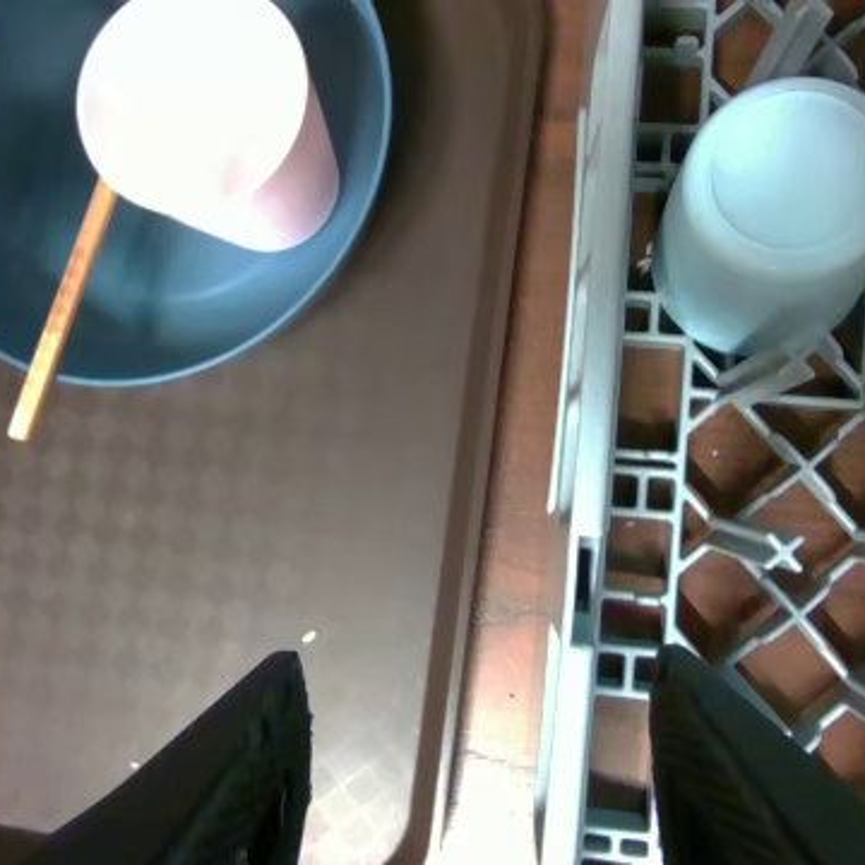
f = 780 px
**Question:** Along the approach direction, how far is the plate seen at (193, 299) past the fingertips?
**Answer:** Ignoring sideways offset, the plate seen at (193, 299) is ahead of the fingertips along the gripper's axis by 25.0 cm.

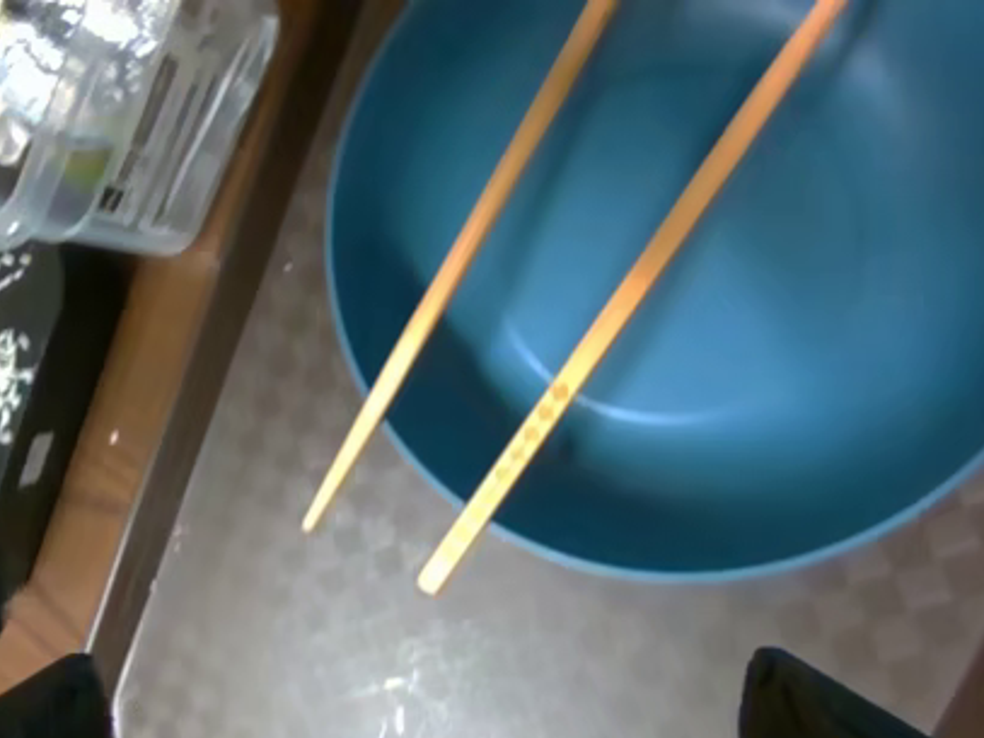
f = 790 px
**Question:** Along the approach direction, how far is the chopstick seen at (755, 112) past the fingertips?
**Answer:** Ignoring sideways offset, the chopstick seen at (755, 112) is ahead of the fingertips along the gripper's axis by 14.4 cm.

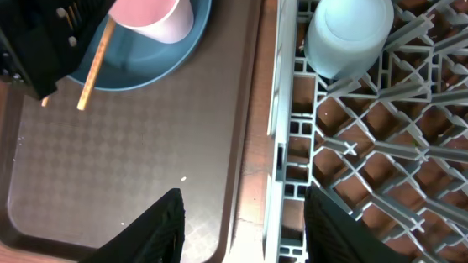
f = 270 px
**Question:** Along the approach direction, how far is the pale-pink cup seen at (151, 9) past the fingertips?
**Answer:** Ignoring sideways offset, the pale-pink cup seen at (151, 9) is ahead of the fingertips along the gripper's axis by 20.0 cm.

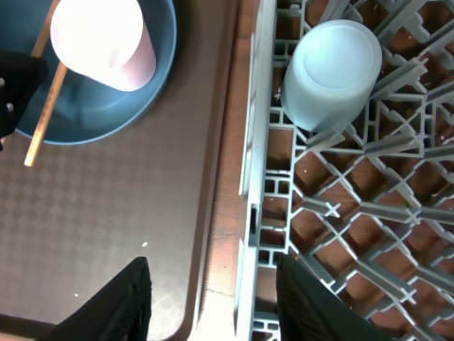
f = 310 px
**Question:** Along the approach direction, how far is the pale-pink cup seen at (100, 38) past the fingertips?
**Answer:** Ignoring sideways offset, the pale-pink cup seen at (100, 38) is ahead of the fingertips along the gripper's axis by 18.9 cm.

